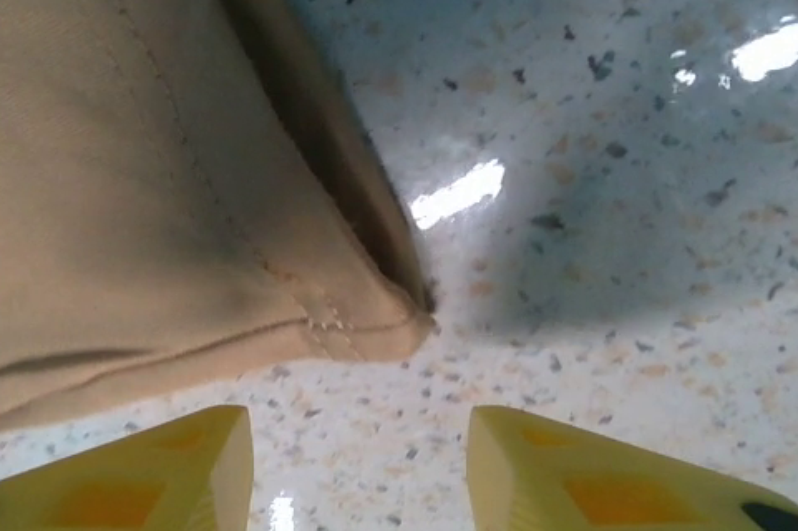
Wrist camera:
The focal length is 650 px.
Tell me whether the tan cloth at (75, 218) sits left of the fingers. yes
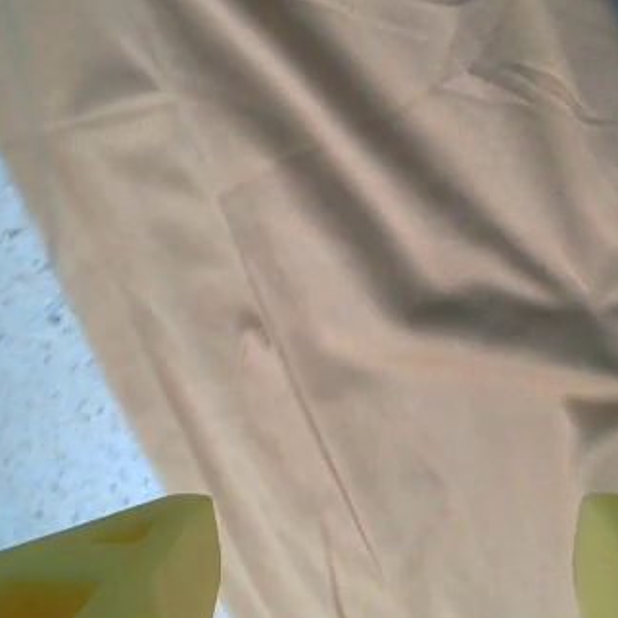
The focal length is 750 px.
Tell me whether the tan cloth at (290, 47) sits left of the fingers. yes
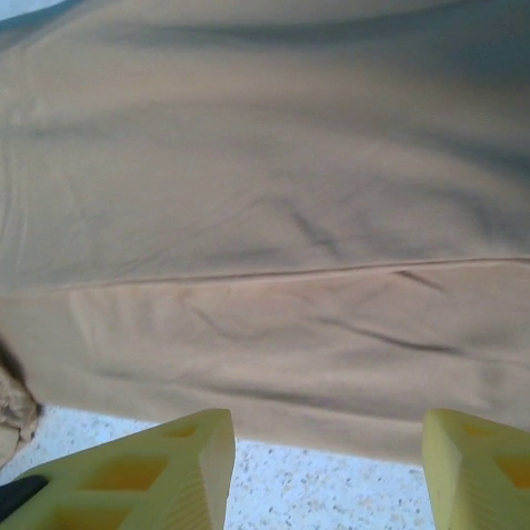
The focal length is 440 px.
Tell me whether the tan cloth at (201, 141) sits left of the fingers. yes
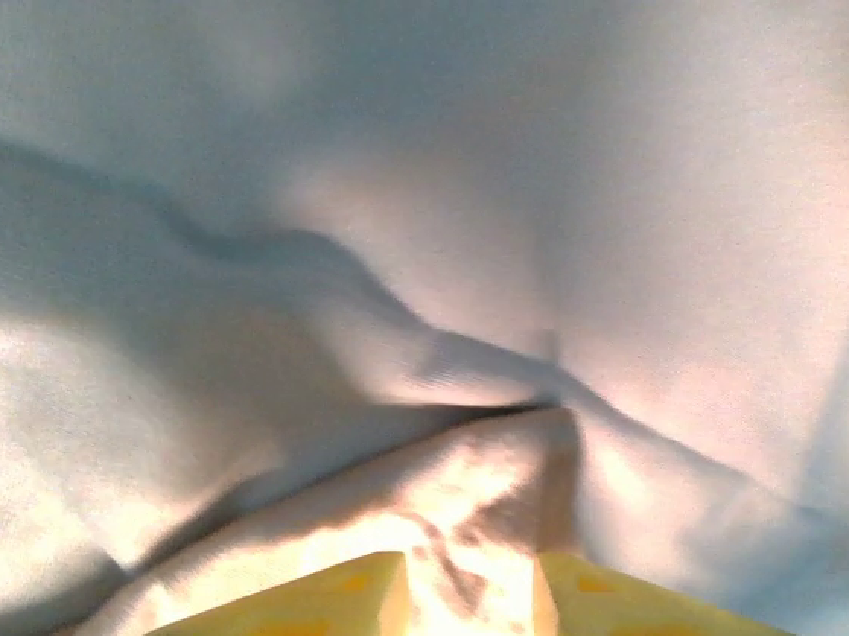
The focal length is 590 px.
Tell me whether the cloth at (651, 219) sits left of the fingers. no
